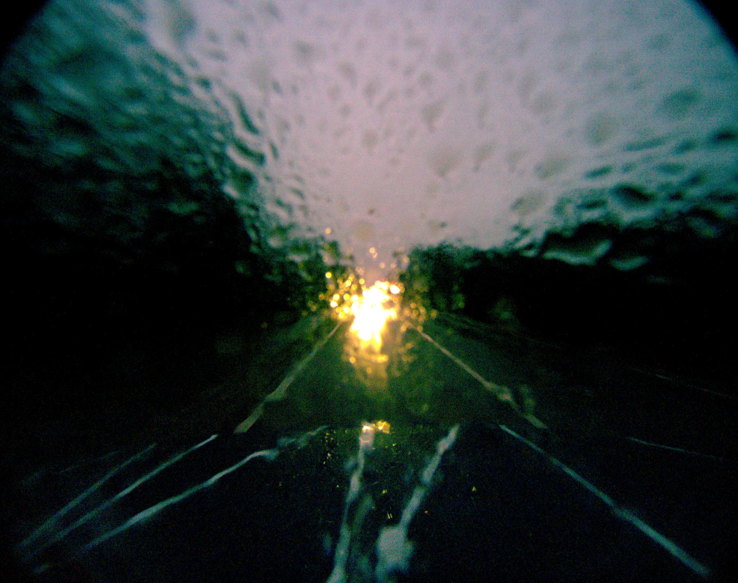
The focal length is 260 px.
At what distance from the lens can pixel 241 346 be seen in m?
9.37

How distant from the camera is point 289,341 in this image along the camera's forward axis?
10230 mm

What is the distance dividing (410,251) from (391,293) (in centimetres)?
2286

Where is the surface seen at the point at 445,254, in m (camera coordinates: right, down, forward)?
(17.34, -9.35, 59.98)

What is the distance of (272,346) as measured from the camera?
937 cm

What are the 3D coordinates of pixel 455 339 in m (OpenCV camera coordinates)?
(3.00, 1.59, 9.16)

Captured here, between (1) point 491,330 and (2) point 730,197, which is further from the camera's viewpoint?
(2) point 730,197

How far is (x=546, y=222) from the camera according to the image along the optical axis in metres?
43.7

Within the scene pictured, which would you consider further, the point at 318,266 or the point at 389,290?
the point at 318,266

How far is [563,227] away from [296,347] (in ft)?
200

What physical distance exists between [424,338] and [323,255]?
7219 centimetres

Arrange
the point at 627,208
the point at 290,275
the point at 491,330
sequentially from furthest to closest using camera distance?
1. the point at 627,208
2. the point at 290,275
3. the point at 491,330

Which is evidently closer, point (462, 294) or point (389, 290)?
point (462, 294)

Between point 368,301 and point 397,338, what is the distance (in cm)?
2053

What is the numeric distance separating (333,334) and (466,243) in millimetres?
59513

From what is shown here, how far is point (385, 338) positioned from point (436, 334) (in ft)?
7.13

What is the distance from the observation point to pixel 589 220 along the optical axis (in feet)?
140

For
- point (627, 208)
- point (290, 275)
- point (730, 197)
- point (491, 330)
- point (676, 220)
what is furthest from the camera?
point (627, 208)

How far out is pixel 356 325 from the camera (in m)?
13.2

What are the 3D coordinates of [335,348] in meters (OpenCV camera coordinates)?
(-1.05, 1.64, 7.84)

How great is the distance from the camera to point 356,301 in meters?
44.7

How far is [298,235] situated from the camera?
95.6 feet

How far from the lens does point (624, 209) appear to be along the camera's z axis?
153ft
